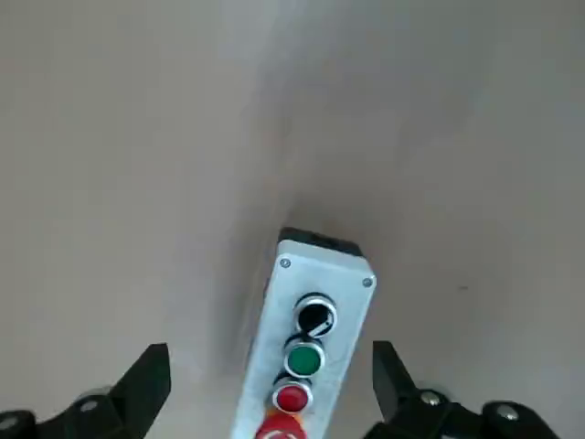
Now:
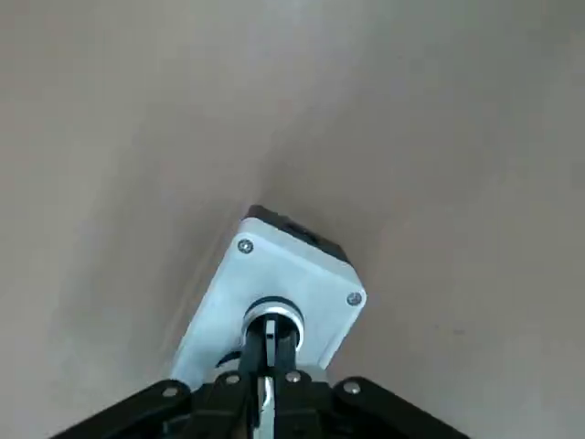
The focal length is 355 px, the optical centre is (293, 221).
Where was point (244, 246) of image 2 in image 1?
[284, 263]
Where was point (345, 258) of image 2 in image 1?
[359, 253]
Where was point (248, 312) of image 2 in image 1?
[296, 306]
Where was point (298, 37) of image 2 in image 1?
[290, 100]
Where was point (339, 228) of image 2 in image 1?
[351, 230]
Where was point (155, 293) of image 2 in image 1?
[226, 304]
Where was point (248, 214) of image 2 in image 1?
[282, 234]
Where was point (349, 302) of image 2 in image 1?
[364, 285]
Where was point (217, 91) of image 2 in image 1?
[239, 151]
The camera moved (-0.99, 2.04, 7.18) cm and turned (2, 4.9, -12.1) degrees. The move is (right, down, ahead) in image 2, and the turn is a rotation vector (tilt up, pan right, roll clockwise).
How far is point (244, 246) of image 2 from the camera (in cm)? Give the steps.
Match in image 1: (284, 263)
Lens distortion: small
With the camera's turn undone = (284, 263) rotated by (-2, -4.9, 12.1) degrees = (244, 270)
Parallax in y = 270 − 246 = 24 px
Pixels from centre = 270 − 221 = 49 px
Depth = (focal length × move down − pixels from centre × move ahead) / parallax = (355 × 2.04 − 49 × 7.18) / 24 = (724.2 − 351.82) / 24 = 372.38 / 24 = 15.5 cm
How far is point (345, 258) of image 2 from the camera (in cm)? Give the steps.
Match in image 1: (359, 253)
Lens distortion: small
With the camera's turn undone = (359, 253) rotated by (-2, -4.9, 12.1) degrees = (319, 275)
Parallax in x = 319 − 345 = -26 px
Pixels from centre = 319 − 293 = 26 px
Depth = (focal length × move right − pixels from centre × move ahead) / parallax = (355 × (-0.99) − 26 × 7.18) / (-26) = (-351.45 − 186.68) / (-26) = -538.13 / (-26) = 20.7 cm
